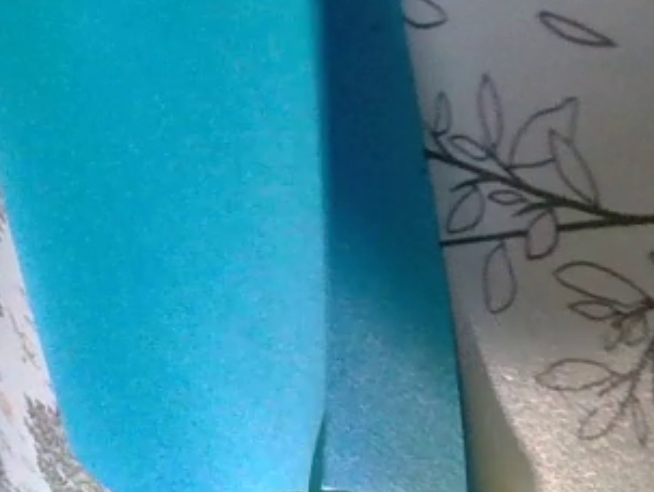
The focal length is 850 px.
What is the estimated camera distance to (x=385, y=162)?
0.253 ft

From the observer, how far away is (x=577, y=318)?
0.226ft

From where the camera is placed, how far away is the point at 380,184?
0.258 feet

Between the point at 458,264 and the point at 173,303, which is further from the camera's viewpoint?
the point at 173,303

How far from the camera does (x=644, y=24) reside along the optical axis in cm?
5.4

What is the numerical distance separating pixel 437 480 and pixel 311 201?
33mm

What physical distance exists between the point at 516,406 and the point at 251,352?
41 mm

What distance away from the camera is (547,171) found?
0.065 meters

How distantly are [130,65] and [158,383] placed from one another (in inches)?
2.23

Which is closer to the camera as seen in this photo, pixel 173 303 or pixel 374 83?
pixel 374 83

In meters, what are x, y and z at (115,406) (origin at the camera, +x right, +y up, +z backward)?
(-0.039, -0.030, -0.156)

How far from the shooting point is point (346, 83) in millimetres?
76

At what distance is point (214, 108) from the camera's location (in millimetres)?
92

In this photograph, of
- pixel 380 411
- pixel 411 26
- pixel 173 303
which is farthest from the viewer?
pixel 173 303

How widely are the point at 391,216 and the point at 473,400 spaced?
0.020 metres

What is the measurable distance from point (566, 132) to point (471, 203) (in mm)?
12

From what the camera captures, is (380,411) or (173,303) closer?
(380,411)

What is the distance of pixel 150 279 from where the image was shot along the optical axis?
0.123 m

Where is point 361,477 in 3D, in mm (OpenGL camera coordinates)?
(4, -28, -102)

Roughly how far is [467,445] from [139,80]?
0.186 ft

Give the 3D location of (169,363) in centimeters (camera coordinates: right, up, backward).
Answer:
(-2.4, -1.8, -13.0)

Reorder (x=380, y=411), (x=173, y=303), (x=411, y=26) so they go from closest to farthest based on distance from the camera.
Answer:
(x=411, y=26) → (x=380, y=411) → (x=173, y=303)

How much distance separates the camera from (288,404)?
10.8 centimetres
